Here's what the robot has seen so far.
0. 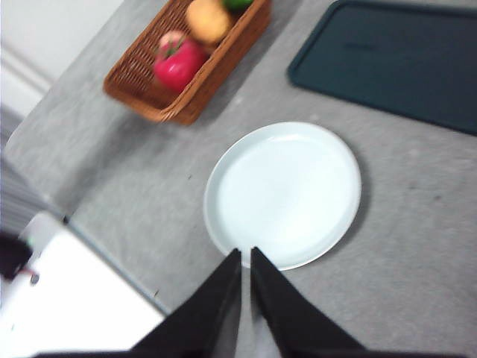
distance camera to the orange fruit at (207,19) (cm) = 50.4
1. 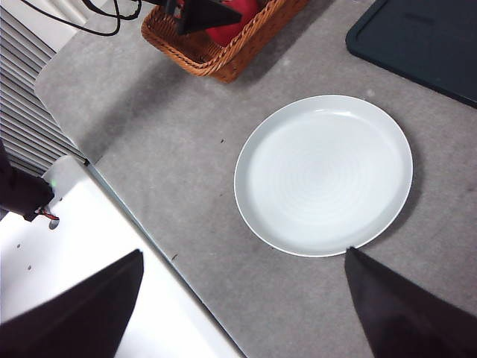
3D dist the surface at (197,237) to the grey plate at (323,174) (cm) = 16.4
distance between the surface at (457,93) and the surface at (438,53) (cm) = 5.8
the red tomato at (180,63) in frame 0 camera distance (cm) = 48.5
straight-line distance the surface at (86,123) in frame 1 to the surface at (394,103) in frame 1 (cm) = 47.5
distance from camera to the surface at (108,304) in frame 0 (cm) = 43.1
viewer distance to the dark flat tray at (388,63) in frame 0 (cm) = 41.7
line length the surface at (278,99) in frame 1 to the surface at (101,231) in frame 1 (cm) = 29.6
